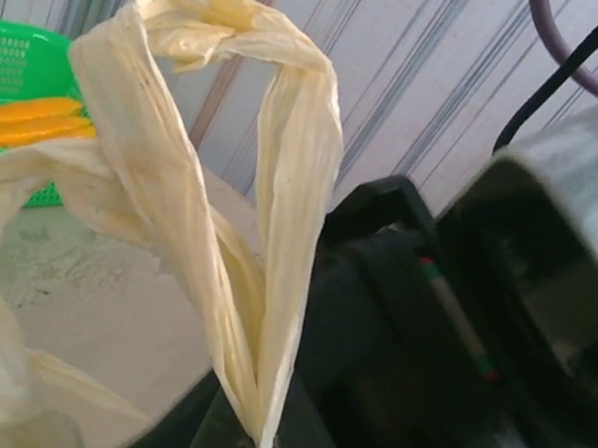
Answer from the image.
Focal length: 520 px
Looking at this photo, what's the depth of the spot at pixel (538,170)? 63 mm
Check: the spot at pixel (391,224) nearer than 300 mm to camera? Yes
How far into the scene is the spot at pixel (198,113), counting from the camera? 814 mm
Depth to the spot at pixel (235,359), please. 78 mm
What's the range from the camera to the spot at pixel (227,186)? 765 mm
I want to know how far the spot at pixel (308,214) is from the camera. 91 mm
camera to the spot at pixel (170,390) distance pls 452 mm
distance from the spot at pixel (391,224) to the spot at pixel (308,214)? 46 mm
